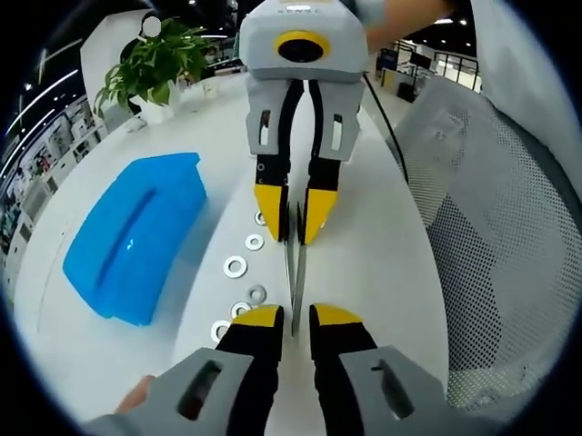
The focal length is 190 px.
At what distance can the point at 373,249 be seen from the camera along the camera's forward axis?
0.508 ft

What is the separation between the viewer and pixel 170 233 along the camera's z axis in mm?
142

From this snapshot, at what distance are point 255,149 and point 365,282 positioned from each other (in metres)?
0.130

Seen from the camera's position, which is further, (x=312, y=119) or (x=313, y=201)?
(x=312, y=119)

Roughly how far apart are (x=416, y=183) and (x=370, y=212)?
0.380 feet

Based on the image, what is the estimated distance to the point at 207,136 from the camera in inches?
12.52

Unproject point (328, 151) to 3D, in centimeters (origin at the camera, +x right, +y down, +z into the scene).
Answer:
(2.5, -4.7, 12.5)

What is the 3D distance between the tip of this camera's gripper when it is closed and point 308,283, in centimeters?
2.5

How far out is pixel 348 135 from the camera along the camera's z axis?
4.76 inches

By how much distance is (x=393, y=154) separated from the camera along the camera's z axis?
0.271 metres

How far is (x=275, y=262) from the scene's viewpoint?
5.88 inches

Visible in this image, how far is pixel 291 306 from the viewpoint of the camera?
4.97 inches

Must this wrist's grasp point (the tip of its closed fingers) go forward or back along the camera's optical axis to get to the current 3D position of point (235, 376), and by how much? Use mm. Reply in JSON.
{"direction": "back", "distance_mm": 69}

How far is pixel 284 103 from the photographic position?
120 millimetres

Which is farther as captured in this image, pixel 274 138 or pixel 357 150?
pixel 357 150

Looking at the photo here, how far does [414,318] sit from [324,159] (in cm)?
13.9

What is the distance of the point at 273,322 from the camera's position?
88 mm

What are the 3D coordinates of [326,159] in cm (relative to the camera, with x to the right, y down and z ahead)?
(2.4, -4.2, 12.7)

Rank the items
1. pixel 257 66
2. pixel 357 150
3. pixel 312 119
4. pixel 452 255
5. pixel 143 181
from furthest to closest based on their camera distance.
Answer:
pixel 312 119 → pixel 357 150 → pixel 143 181 → pixel 452 255 → pixel 257 66

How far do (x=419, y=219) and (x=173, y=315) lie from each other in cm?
25.0

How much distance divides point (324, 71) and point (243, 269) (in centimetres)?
15.3

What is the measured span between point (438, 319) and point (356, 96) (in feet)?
0.607

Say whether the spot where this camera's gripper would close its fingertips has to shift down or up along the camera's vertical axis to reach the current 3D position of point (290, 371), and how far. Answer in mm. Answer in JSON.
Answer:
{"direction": "down", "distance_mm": 41}

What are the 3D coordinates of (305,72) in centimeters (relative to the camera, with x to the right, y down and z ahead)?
(0.8, -9.3, 9.5)

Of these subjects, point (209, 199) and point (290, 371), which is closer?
point (290, 371)

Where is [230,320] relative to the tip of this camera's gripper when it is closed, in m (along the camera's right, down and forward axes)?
(-0.048, 0.014, 0.003)

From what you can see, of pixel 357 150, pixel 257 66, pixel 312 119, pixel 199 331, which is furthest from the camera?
pixel 312 119
